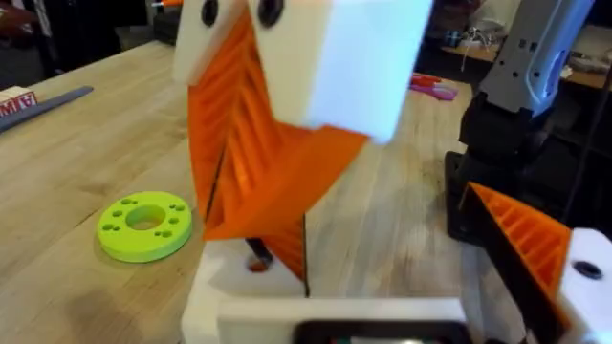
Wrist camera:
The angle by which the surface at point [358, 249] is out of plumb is 90 deg.
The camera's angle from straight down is 55 deg.
